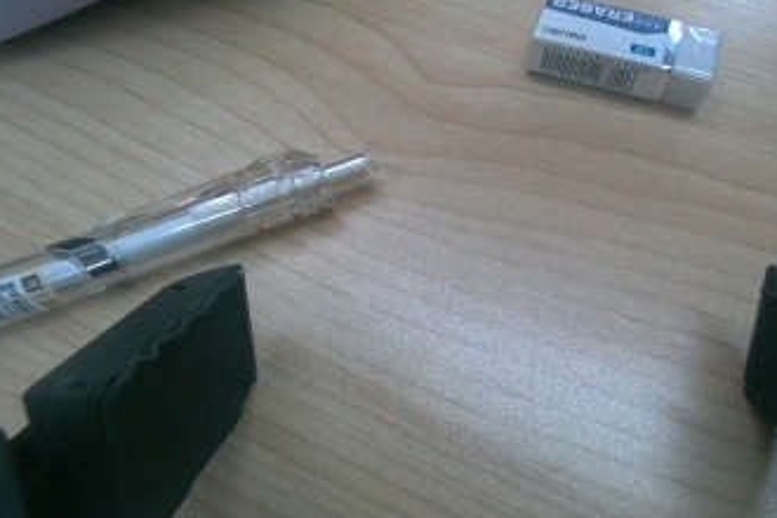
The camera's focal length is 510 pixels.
the white eraser at 639,55 end-to-end length: 4.3 centimeters
the white eraser at 639,55 grip opening: 1.9 centimeters
